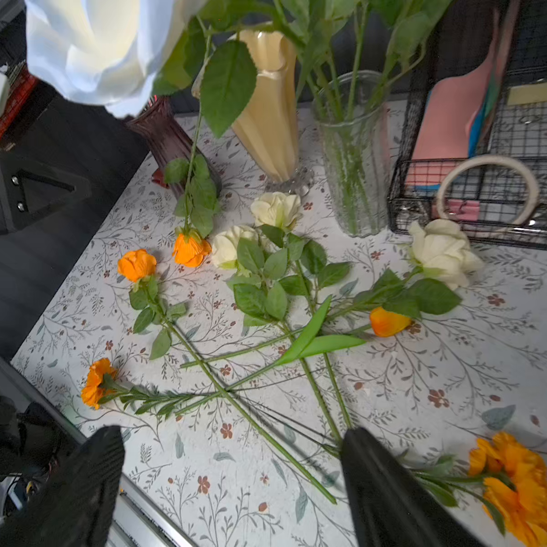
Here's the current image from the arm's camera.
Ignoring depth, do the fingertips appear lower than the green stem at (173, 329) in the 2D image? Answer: yep
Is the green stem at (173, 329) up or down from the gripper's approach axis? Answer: down
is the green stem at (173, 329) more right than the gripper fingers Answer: nope
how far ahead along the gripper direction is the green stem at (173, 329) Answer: 35 centimetres
